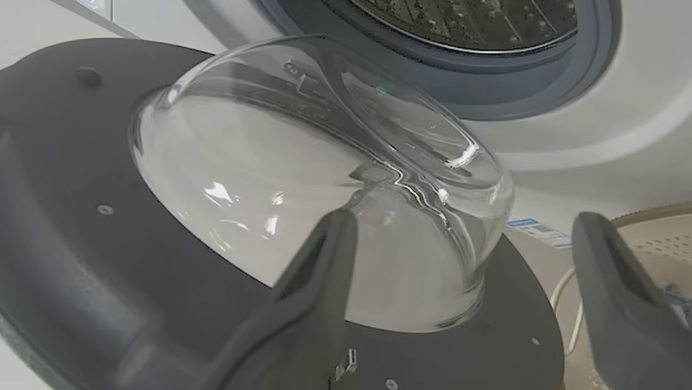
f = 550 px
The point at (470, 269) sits 0.36 metres from the camera.
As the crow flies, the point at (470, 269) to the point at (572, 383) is 0.32 metres.
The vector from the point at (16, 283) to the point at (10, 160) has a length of 0.07 metres.
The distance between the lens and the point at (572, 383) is 0.58 metres.
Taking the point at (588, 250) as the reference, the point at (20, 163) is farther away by 0.22 metres.
